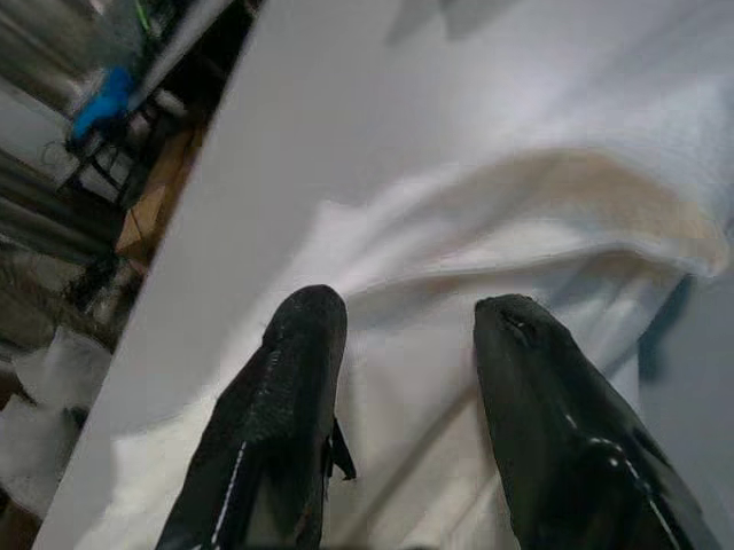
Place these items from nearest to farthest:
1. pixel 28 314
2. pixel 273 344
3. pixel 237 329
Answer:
pixel 273 344, pixel 237 329, pixel 28 314

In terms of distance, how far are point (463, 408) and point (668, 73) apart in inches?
5.87

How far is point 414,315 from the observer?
0.394ft

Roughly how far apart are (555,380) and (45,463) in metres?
1.127

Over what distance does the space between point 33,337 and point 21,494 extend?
1.206ft

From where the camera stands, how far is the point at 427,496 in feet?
0.326

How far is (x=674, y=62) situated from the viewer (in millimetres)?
164

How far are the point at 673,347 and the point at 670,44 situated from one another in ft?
0.430

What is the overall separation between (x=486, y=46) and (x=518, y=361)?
0.774 ft

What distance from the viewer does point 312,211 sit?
12.35 inches

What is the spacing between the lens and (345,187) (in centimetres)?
29.6

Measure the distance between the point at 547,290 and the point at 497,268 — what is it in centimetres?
1.3

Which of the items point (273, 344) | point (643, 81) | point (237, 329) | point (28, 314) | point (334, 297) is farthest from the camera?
point (28, 314)

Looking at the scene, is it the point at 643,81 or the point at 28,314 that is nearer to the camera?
the point at 643,81

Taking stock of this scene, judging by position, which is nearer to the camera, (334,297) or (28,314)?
(334,297)

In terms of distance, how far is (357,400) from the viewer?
11.1 cm

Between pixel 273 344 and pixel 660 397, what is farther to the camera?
pixel 660 397

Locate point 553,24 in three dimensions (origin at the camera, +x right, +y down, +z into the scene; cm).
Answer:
(9.4, -12.8, 22.7)

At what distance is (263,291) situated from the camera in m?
0.316

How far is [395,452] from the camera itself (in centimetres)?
10.4

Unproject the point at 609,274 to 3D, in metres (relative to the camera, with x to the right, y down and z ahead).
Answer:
(0.057, -0.001, 0.107)

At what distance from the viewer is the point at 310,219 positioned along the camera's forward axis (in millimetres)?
311

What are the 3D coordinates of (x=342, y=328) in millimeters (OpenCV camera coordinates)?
(-5, 10, 95)
